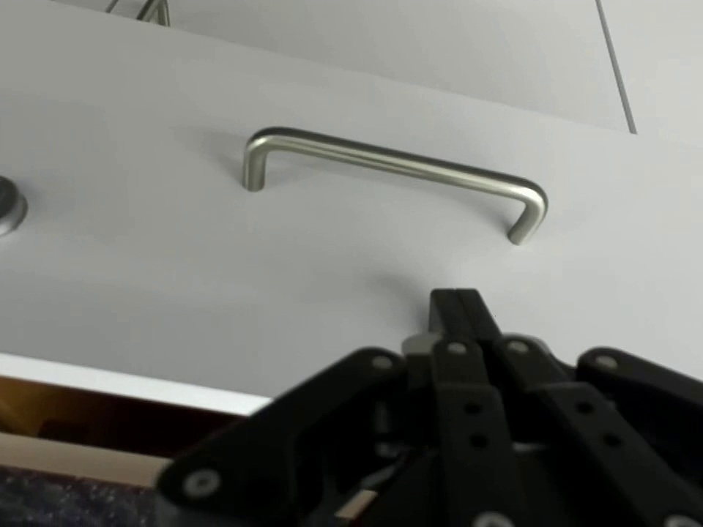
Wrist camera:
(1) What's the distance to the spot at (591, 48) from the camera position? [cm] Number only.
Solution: 51.2
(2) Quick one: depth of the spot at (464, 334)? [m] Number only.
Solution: 0.137
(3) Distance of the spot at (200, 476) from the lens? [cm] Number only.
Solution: 8.7
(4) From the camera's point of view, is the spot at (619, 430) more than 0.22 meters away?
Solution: no
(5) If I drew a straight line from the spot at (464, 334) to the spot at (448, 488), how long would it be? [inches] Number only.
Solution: 2.5
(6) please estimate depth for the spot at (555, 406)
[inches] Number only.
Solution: 3.9
